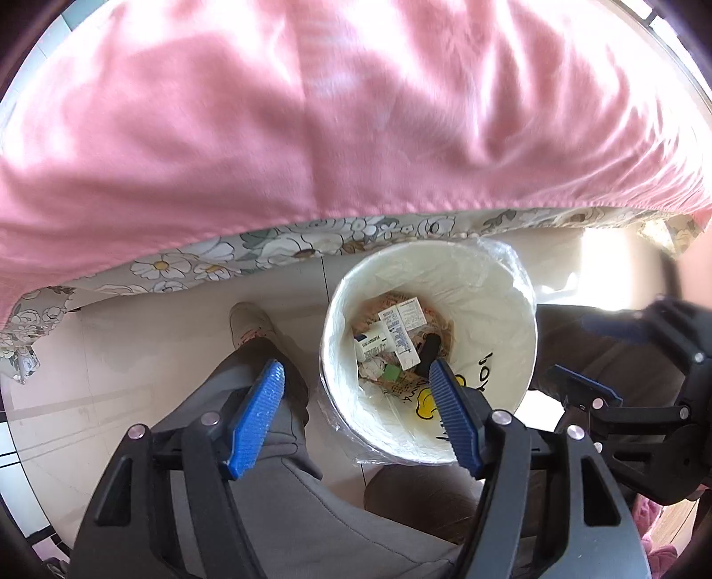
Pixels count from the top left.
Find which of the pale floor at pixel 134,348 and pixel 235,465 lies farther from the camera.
The pale floor at pixel 134,348 sits farther back.
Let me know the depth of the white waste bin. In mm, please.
Approximately 325 mm.
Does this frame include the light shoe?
Yes.
